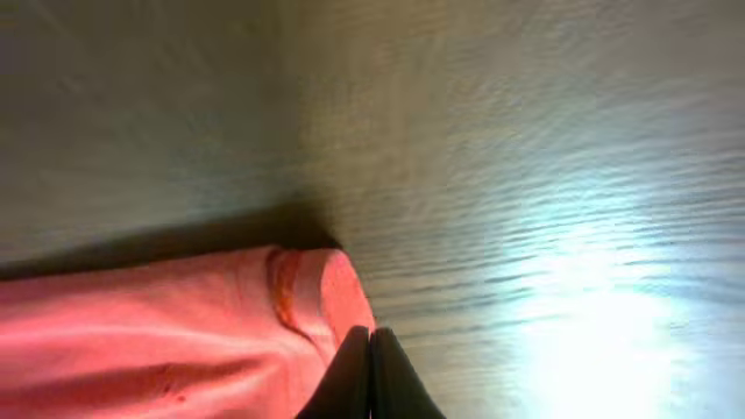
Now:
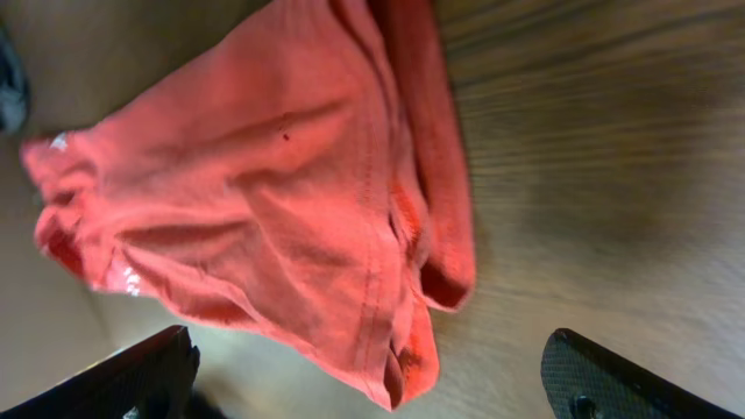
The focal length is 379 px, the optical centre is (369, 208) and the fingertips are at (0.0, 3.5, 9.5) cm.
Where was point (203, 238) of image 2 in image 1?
out of view
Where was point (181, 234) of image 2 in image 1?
out of view
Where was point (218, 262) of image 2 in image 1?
out of view
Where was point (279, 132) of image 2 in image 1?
[166, 394]
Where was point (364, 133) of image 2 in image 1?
[298, 391]
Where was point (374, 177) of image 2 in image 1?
out of view
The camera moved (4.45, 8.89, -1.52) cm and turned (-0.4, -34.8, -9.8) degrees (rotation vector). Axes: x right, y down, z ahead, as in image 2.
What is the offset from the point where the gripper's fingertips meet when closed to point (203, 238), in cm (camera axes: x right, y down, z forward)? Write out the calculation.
In image 1: out of view, so can't triangulate
Depth by eye: about 25.4 cm
Right of the camera = (x - centre x) * depth / focal length = (203 - 369) * 25.4 / 379 = -11.1 cm
Down from the camera = (y - centre y) * depth / focal length = (238 - 208) * 25.4 / 379 = 2.0 cm
From the fingertips = (right, down, depth) - fingertips = (-11.1, 2.0, 25.4) - (0.0, 3.5, 9.5) = (-11.1, -1.5, 15.9) cm
Would closing now pinch that exact spot? no
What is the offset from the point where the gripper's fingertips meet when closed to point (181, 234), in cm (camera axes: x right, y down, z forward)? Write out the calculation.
In image 1: out of view, so can't triangulate
Depth by eye: about 27.9 cm
Right of the camera: about -14.0 cm
Down from the camera: about 1.9 cm
From the fingertips = (right, down, depth) - fingertips = (-14.0, 1.9, 27.9) - (0.0, 3.5, 9.5) = (-14.0, -1.6, 18.4) cm
Would closing now pinch that exact spot? no
